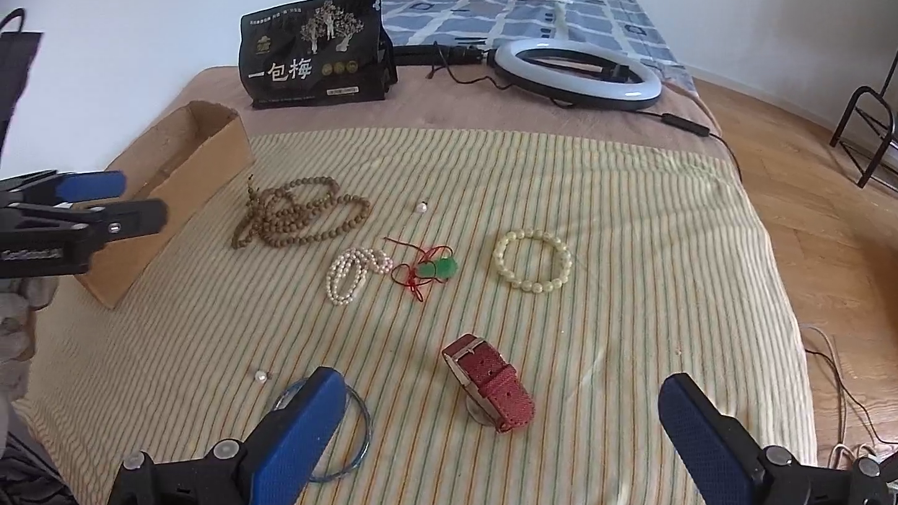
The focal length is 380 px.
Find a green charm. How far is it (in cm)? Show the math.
Pixel: (445, 267)
Endpoints: (415, 267), (457, 267)
Span in pixels = 457 - 415 = 42 px
True span ≈ 3.1 cm
Distance from the camera = focal length × true span / span in pixels = 380 × 3.1 / 42 = 28.0 cm
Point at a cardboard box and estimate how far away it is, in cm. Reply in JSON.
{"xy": [201, 163], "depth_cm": 29.8}
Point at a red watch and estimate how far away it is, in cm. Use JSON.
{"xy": [490, 382], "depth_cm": 17.7}
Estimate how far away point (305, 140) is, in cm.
39.3
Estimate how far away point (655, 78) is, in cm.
49.5
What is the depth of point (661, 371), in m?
0.236
